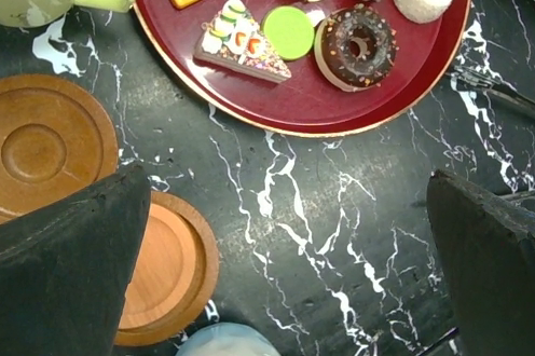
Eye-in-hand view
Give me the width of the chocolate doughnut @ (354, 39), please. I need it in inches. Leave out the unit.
2.6
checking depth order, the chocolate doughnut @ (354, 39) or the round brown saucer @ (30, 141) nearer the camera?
round brown saucer
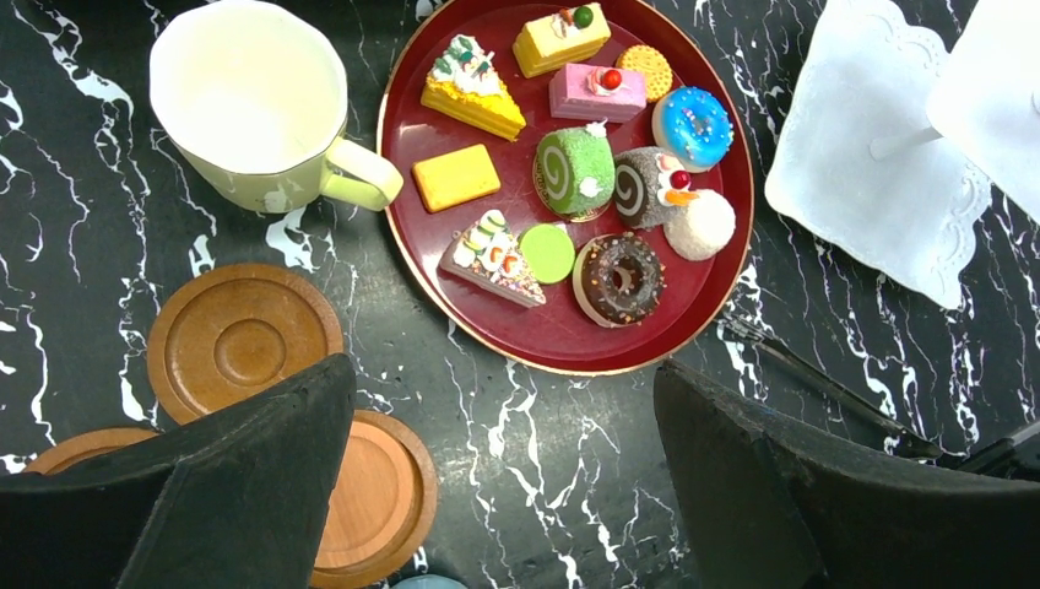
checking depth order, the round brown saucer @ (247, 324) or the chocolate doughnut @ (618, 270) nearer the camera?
round brown saucer
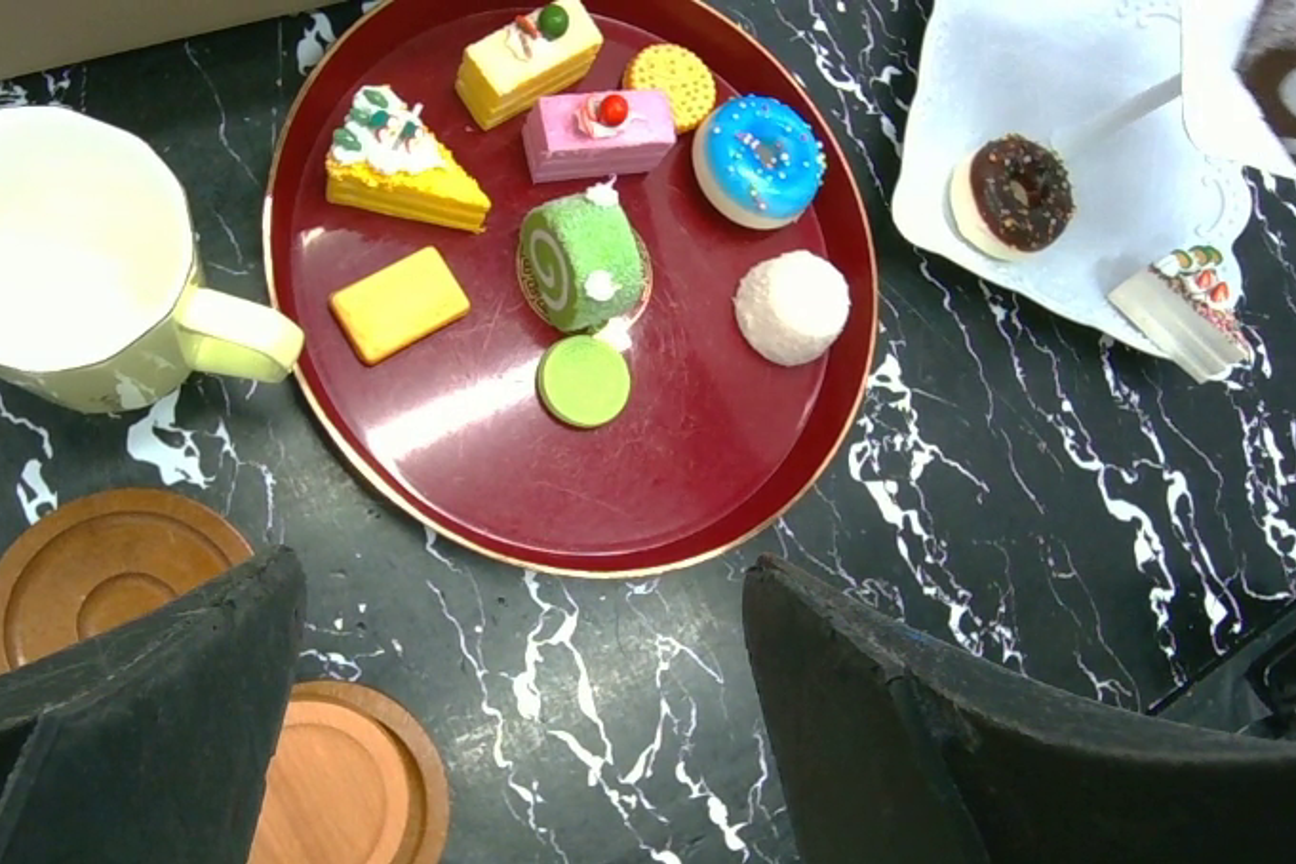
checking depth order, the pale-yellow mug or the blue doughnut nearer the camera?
pale-yellow mug
